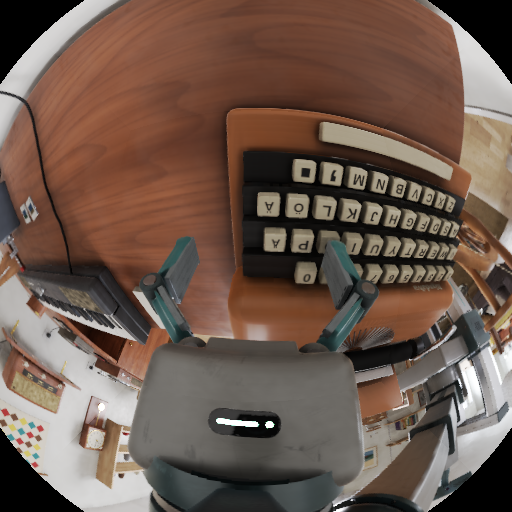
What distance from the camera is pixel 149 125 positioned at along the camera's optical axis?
0.133 meters

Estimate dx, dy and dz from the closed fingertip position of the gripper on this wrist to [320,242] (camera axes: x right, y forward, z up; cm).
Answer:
(4.8, 0.6, 0.7)

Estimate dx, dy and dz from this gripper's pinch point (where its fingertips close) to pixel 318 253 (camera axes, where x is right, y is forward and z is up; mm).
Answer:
(52, 21, -2)

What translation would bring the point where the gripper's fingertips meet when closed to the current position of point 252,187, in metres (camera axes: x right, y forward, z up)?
(-0.006, 0.003, 0.050)

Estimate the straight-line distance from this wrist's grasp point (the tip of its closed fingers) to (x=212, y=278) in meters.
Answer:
0.145

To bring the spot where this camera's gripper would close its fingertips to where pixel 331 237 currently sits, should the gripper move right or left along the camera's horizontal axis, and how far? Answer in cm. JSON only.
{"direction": "right", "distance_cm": 5.7}

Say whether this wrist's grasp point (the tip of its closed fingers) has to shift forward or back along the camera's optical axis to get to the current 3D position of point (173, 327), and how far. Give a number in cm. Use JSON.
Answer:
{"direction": "back", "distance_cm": 6.1}

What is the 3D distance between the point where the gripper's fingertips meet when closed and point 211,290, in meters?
0.169

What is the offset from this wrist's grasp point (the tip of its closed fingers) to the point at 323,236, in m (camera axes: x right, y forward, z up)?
(0.050, 0.003, 0.011)

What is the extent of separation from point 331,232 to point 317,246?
0.66 inches

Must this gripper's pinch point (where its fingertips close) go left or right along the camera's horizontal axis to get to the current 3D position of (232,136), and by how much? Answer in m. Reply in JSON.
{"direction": "left", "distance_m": 0.022}

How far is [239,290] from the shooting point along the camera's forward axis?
164mm

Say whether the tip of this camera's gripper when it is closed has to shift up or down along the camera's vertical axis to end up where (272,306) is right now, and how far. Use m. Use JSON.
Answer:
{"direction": "down", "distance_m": 0.047}

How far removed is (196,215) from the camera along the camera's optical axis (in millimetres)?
199

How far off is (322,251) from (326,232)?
0.053 feet

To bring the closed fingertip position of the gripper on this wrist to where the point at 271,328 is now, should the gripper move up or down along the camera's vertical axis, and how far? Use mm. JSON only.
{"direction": "down", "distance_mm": 70}

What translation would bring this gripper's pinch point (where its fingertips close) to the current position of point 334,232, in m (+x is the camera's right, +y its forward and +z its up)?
(0.062, 0.007, 0.016)

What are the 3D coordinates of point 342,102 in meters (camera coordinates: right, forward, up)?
(0.078, 0.114, 0.139)

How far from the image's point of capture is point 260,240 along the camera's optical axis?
0.519 ft
